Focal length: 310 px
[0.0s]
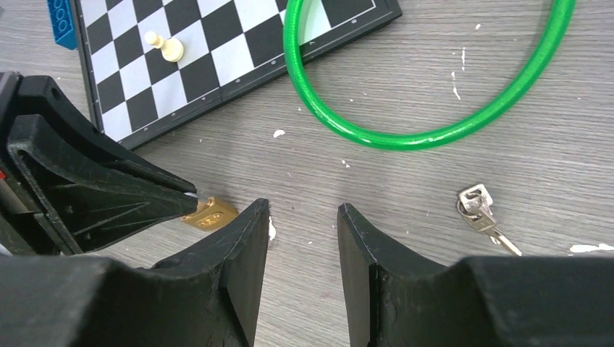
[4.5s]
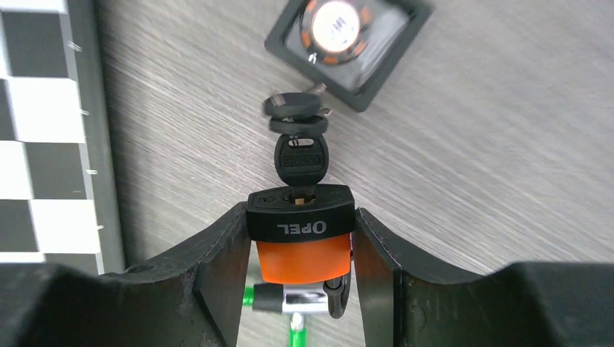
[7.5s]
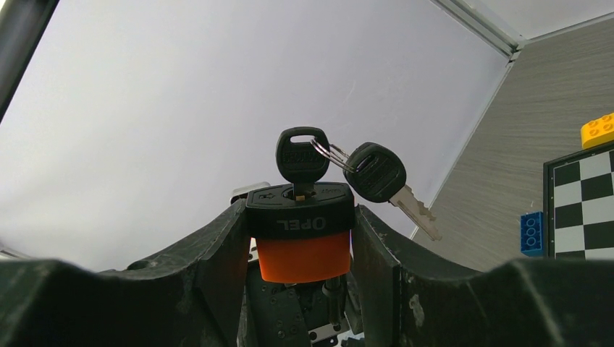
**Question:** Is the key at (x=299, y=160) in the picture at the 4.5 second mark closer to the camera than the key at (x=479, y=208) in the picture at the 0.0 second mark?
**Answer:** yes

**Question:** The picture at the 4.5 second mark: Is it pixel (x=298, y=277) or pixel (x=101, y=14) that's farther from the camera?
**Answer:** pixel (x=101, y=14)

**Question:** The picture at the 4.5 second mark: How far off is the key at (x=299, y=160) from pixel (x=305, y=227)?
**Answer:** 2.8 cm

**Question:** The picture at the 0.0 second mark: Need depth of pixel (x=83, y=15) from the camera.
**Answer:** 34.5 cm

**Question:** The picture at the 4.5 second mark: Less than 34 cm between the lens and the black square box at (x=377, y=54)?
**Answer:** yes

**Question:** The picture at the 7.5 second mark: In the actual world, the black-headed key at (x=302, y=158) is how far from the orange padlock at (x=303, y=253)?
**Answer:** 4.1 cm

